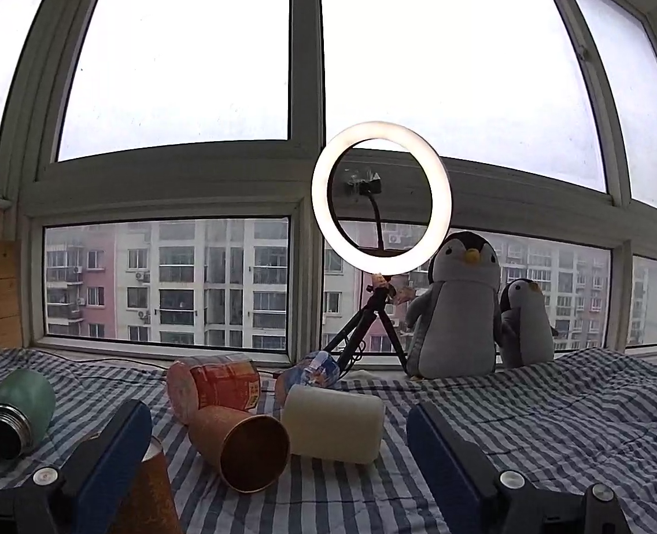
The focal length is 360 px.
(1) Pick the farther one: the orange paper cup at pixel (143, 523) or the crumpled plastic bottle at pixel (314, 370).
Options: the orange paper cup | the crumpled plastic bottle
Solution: the crumpled plastic bottle
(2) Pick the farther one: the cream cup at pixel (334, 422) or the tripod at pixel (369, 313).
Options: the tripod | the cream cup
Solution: the tripod
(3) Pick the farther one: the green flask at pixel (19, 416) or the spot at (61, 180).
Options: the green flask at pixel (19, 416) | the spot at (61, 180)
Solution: the spot at (61, 180)
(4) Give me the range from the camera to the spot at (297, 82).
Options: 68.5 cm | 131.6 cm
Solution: 68.5 cm
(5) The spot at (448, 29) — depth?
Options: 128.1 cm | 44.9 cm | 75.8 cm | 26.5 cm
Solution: 75.8 cm
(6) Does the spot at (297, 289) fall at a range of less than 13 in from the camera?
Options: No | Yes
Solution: No
